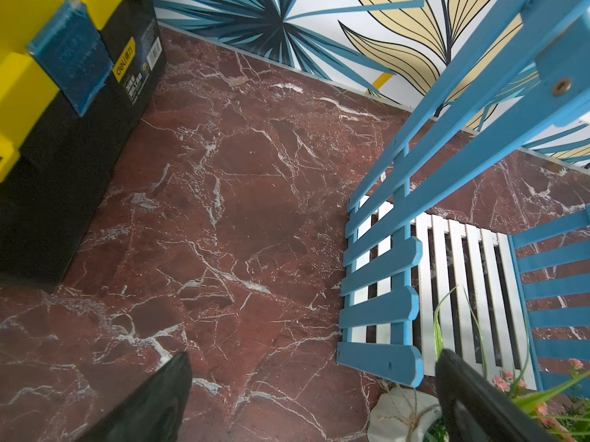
lateral offset of the barcode from the gripper fingers in cm? Positive means right. -21.5
If I want the fingers aimed exactly at the yellow sticker, how do I shift them without going forward in cm? Positive means right and up. [-21.2, 12.0]
Is the gripper going to be short of the barcode even after moving 79 centimeters in the direction it points? Reply YES or NO. NO.
